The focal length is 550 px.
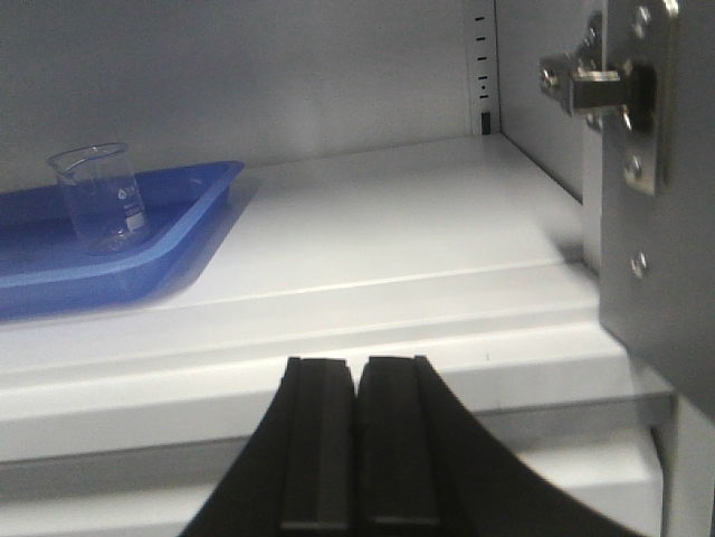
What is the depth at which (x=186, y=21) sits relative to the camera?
590 millimetres

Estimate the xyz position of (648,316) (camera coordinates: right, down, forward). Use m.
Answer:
(0.108, 0.025, 0.206)

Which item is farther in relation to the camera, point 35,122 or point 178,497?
point 35,122

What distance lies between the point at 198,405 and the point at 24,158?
560 mm

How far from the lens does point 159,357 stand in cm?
25.3

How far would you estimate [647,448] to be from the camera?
0.25m

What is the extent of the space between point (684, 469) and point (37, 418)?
0.28 meters

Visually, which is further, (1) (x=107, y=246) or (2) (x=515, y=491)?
(1) (x=107, y=246)

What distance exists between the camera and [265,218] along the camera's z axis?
0.42 m

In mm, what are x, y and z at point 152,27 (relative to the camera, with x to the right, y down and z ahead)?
(-218, -236, 592)

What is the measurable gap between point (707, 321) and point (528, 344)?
72 mm

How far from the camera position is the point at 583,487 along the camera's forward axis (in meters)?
0.25

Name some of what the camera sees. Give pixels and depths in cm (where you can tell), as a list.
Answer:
- beaker (98, 198)
- metal door hinge (609, 84): 19.4 cm
- tray (169, 252): 32.6 cm

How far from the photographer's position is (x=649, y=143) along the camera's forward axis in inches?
7.46

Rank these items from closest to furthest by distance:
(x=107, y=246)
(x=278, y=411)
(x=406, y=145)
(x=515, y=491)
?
(x=515, y=491) < (x=278, y=411) < (x=107, y=246) < (x=406, y=145)

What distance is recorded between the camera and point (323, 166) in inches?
21.68

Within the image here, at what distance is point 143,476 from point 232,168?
0.966 ft

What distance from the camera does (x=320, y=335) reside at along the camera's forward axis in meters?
0.25
